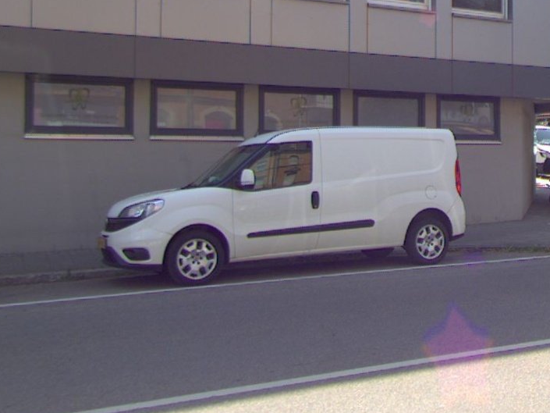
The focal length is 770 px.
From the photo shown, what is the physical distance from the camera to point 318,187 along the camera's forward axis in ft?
32.1

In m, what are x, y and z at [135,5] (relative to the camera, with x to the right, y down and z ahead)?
(-2.06, -2.95, 12.18)

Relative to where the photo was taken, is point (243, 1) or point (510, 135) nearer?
point (243, 1)

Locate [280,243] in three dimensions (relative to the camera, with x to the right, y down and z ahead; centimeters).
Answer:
(10, 42, 969)

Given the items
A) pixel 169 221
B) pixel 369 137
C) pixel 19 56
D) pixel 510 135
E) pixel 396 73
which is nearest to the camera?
pixel 169 221

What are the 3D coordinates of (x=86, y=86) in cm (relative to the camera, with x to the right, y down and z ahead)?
(-280, -180, 1262)

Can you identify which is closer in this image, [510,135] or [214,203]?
[214,203]

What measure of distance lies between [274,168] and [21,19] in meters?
4.12

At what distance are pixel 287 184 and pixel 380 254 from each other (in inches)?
96.0

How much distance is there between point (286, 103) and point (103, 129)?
2.98 metres

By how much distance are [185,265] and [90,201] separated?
3865 mm

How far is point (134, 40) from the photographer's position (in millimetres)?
12219

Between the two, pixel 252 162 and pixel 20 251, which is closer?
pixel 252 162

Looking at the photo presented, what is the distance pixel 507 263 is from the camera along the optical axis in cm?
964

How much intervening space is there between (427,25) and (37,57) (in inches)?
254

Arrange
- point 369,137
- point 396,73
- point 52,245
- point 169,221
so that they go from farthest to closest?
point 396,73
point 52,245
point 369,137
point 169,221

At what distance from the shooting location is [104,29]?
39.8ft

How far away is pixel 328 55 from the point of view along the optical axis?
520 inches

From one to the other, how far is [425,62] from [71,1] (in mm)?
5944

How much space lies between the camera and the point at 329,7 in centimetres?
1318

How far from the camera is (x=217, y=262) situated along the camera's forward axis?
9.41m

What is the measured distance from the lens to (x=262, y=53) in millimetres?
12874

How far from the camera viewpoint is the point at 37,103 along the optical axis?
12.4 metres
